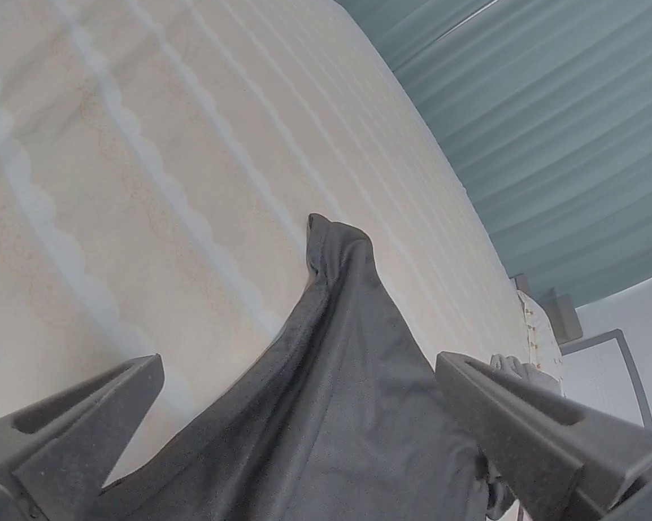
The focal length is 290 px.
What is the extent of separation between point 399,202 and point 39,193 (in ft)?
1.453

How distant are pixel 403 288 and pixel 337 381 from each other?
17.8 centimetres

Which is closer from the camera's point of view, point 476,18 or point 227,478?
point 227,478

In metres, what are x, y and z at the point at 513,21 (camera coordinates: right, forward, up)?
(0.864, 0.909, 1.009)

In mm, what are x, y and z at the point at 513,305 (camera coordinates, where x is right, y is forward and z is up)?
(738, 1064, -194)

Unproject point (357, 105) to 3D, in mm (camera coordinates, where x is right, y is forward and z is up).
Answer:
(61, 484, 278)

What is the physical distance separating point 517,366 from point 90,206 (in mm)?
756

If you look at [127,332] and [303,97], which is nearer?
[127,332]

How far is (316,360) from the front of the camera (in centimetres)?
19.8

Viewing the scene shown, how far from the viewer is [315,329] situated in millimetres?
214

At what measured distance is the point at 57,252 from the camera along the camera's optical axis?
10.7 cm

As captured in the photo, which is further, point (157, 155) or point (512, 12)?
point (512, 12)

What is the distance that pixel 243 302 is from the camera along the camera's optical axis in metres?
0.185

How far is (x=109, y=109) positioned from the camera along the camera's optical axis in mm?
141

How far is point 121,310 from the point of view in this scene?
4.98 inches

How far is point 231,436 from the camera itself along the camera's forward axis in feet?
0.467

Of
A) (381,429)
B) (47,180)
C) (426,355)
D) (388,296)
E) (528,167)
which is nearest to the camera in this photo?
(47,180)

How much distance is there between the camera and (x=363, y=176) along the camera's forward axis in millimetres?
384

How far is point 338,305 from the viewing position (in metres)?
0.234

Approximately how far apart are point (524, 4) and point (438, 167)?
976 millimetres

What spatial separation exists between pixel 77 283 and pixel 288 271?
0.468ft

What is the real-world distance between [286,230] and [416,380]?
21.1 centimetres

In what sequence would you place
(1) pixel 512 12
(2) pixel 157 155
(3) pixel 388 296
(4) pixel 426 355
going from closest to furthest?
(2) pixel 157 155 → (3) pixel 388 296 → (4) pixel 426 355 → (1) pixel 512 12
